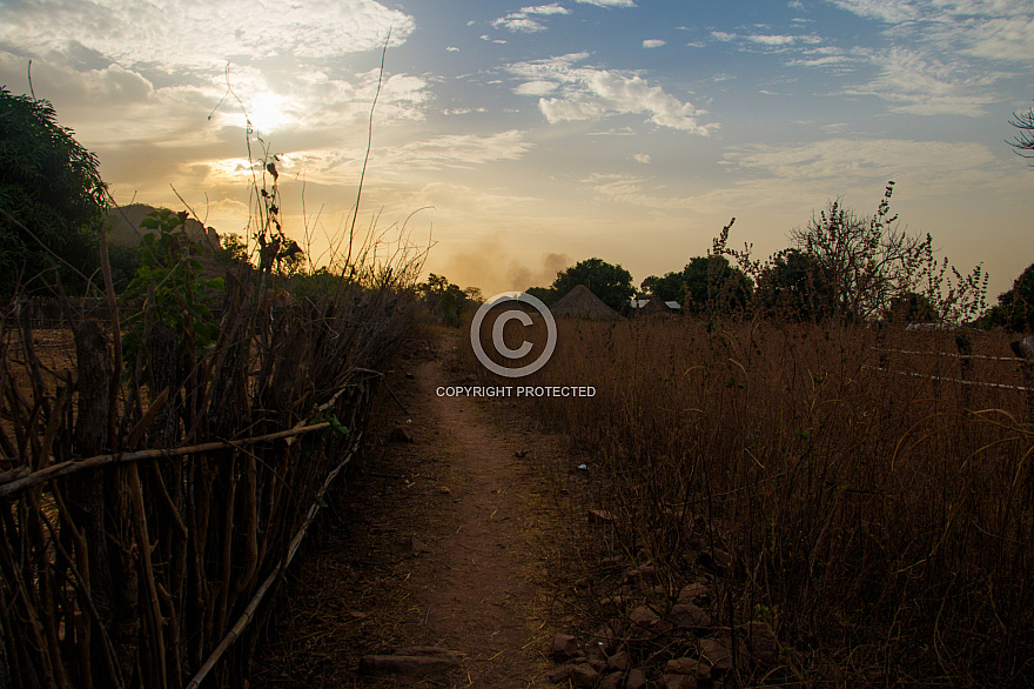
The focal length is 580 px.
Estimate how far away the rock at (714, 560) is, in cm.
297.2
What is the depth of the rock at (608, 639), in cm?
257.0
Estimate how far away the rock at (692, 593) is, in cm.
265.8
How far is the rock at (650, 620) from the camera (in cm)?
251.2
